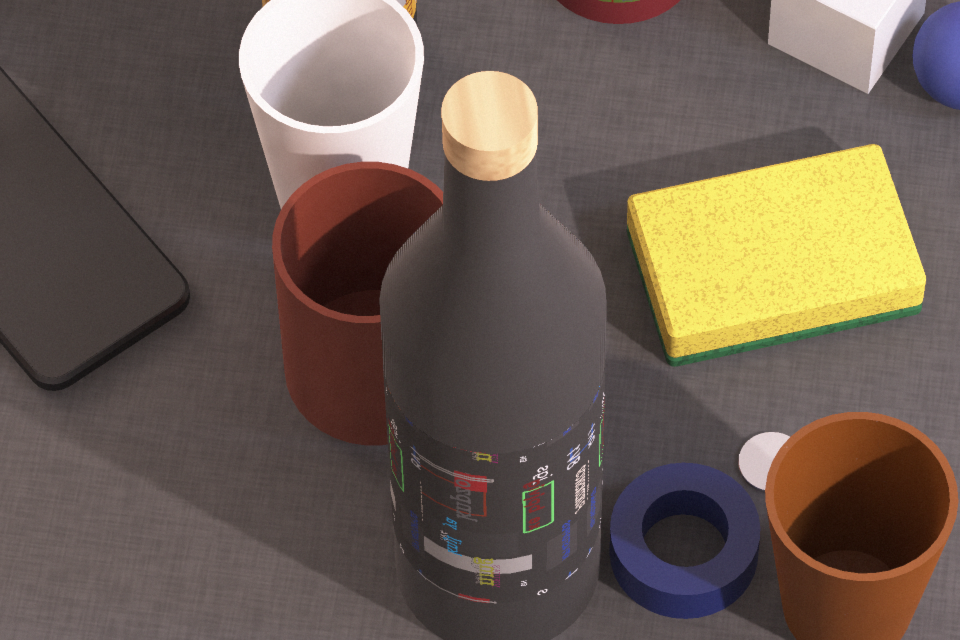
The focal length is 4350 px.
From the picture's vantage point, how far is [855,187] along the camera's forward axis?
5.465 ft

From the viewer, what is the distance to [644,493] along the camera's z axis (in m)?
1.605

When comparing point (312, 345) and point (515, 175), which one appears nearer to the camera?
point (515, 175)

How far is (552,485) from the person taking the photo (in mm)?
1495

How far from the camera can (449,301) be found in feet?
4.642

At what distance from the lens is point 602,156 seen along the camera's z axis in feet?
5.590

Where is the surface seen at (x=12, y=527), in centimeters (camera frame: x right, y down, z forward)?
(-17.5, 7.7, 162.2)

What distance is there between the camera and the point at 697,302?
1640 mm

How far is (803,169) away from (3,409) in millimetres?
319

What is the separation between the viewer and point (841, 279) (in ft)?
5.395

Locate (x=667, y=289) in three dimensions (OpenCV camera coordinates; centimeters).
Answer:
(7.1, -1.2, 164.3)

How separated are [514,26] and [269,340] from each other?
173mm

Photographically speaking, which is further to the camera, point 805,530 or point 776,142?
point 776,142

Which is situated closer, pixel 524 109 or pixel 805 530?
pixel 524 109

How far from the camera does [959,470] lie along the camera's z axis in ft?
5.347

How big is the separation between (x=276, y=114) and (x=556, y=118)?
156 millimetres

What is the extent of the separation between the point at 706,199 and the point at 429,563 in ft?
0.668
